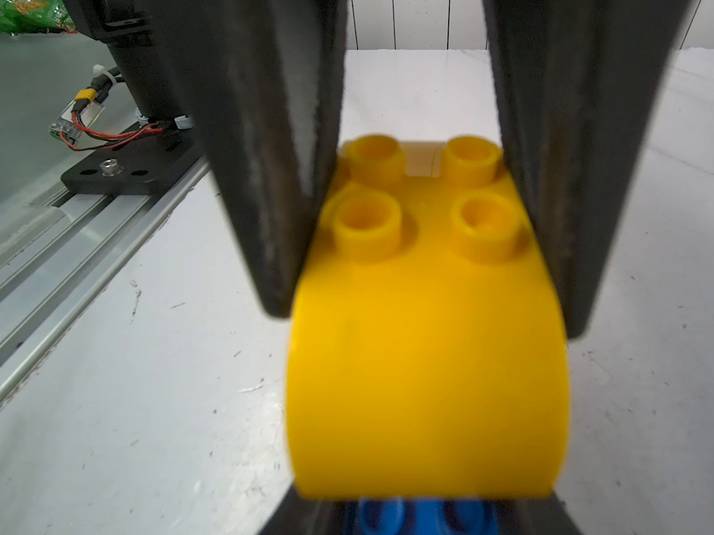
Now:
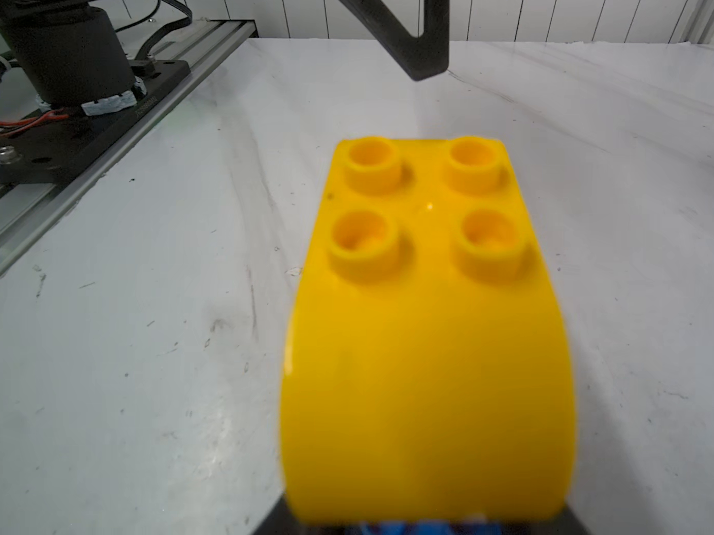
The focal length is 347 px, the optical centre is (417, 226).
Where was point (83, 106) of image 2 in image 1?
[175, 120]
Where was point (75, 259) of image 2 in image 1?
[167, 276]
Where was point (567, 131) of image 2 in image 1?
[667, 152]
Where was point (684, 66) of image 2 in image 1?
out of view
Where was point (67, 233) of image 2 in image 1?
[160, 246]
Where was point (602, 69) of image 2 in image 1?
[700, 79]
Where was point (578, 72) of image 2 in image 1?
[672, 83]
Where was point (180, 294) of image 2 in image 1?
[264, 321]
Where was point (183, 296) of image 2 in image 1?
[267, 324]
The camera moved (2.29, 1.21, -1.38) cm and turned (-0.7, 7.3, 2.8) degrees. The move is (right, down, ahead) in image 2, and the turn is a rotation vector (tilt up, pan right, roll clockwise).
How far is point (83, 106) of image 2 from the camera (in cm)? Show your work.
Match in image 1: (175, 120)
Lens distortion: small, but non-square pixels can throw off triangulation
Depth ≈ 26.0 cm
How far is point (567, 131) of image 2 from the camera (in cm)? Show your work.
Match in image 1: (667, 152)
Lens distortion: small
Without the rotation = (667, 152) rotated by (0.7, -7.3, -2.8) degrees = (602, 143)
Shift in x = 602 − 567 = 35 px
Pixels from centre = 602 − 417 = 185 px
Depth = (focal length × move right − pixels from centre × move ahead) / shift = (347 × 2.29 − 185 × (-1.38)) / 35 = (794.63 − (-255.3)) / 35 = 1049.93 / 35 = 30.0 cm
